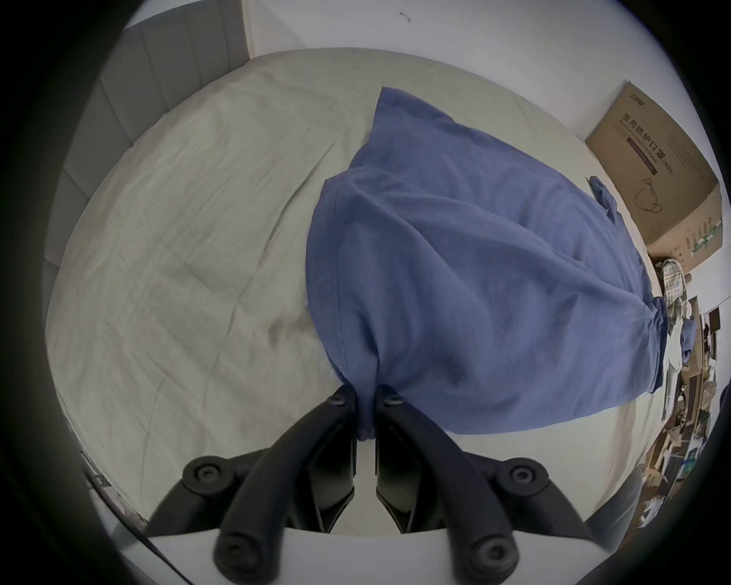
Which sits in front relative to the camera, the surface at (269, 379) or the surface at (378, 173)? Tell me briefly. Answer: The surface at (269, 379).
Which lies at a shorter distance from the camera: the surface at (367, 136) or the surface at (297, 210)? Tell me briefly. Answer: The surface at (297, 210) is closest.
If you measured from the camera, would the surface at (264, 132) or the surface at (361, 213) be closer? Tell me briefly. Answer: It looks like the surface at (361, 213) is nearer.
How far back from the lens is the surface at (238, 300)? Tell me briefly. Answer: The camera is 12.3 centimeters from the surface at (238, 300).
